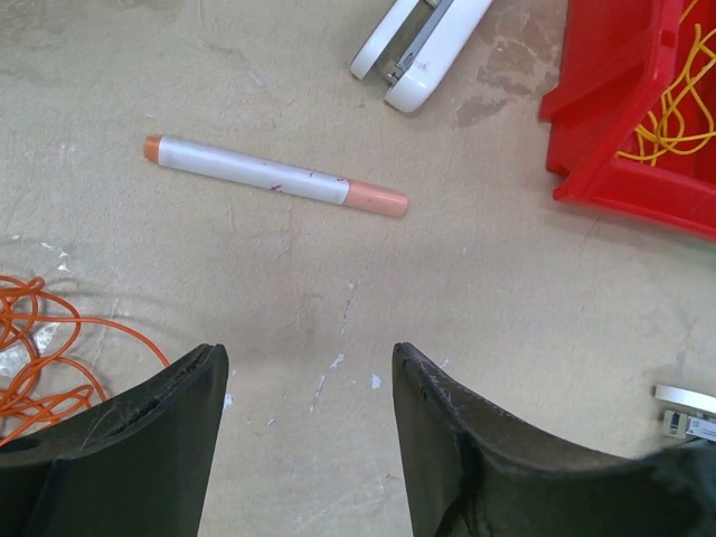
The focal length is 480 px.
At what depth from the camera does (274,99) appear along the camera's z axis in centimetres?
23.0

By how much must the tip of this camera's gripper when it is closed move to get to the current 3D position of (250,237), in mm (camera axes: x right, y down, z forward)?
(-35, -41, 75)

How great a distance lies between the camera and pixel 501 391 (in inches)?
9.99

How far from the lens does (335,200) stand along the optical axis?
0.229 m

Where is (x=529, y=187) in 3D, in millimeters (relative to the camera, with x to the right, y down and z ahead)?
(93, -44, 268)

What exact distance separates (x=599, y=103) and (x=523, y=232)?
0.071 m

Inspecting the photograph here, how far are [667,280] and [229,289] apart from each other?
0.251m

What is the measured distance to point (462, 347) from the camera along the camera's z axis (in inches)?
9.81

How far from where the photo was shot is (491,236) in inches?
10.19

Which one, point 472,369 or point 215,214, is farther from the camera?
point 472,369

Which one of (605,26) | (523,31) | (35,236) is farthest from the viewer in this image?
(523,31)

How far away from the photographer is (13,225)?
7.62 inches

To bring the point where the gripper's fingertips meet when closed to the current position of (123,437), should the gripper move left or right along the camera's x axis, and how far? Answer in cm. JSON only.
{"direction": "left", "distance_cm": 2.2}

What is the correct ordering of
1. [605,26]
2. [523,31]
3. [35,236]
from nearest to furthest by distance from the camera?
1. [35,236]
2. [605,26]
3. [523,31]

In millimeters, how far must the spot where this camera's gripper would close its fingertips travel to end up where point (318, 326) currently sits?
81

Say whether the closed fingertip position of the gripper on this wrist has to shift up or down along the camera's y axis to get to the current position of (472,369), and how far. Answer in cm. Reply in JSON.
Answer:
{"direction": "down", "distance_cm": 2.6}

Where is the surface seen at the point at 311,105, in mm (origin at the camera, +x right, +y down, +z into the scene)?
(-23, -80, 235)

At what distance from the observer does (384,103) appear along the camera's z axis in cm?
24.7

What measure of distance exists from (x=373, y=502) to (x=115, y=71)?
0.233 metres

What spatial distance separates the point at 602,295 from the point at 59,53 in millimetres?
299

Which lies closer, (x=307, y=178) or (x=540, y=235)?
(x=307, y=178)

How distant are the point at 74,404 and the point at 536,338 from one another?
226mm

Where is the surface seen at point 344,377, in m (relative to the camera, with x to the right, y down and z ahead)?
(-0.007, 0.052, 0.230)

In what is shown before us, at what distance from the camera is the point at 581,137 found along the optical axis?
0.242 metres

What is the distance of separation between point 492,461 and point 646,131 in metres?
0.273

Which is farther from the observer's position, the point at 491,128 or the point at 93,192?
the point at 491,128

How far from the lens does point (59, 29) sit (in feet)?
0.670
